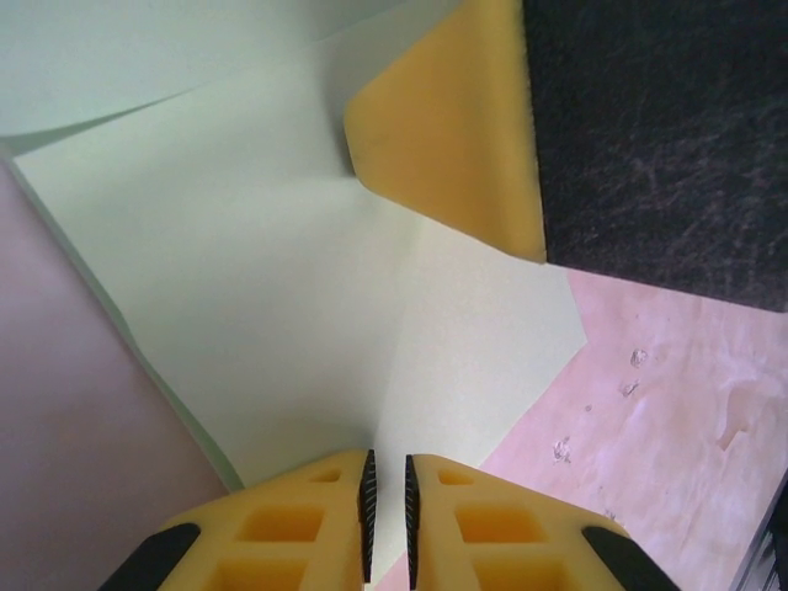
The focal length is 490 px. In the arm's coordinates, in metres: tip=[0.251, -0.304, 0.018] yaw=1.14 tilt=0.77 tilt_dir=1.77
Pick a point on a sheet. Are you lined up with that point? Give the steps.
Sheet: pixel (271, 245)
Going straight down, the gripper lands at: (375, 468)
Gap right in the image ~ -0.022 m
Gap up in the image ~ 0.044 m
Image right, in the arm's axes = (cos(yaw), sin(yaw)) = (cos(1.14), sin(1.14)) = (0.418, 0.909)
Image up, in the arm's axes = (-sin(yaw), cos(yaw)) = (-0.909, 0.418)
Move = gap right * image right + gap up * image up = -0.022 * (0.418, 0.909) + 0.044 * (-0.909, 0.418) = (-0.049, -0.002) m
Goal = tip + move = (0.251, -0.304) + (-0.049, -0.002) = (0.202, -0.306) m
Distance to move = sqrt((-0.049)**2 + (-0.002)**2) = 0.049 m
Lined up (within 0.02 m)? 0.049 >= 0.02, so no
